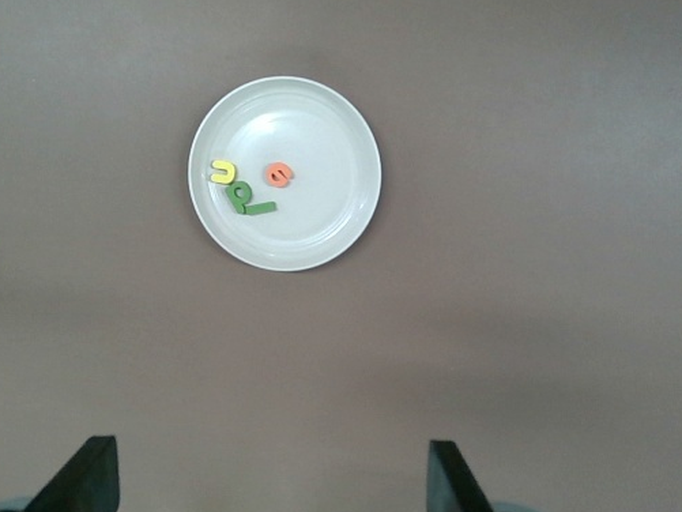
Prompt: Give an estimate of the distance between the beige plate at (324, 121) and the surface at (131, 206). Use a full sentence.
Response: From the beige plate at (324, 121) to the surface at (131, 206) it is 23.0 centimetres.

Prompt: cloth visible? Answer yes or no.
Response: no

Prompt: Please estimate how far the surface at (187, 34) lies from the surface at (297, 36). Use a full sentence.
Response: The surface at (297, 36) lies at a distance from the surface at (187, 34) of about 11.4 centimetres.

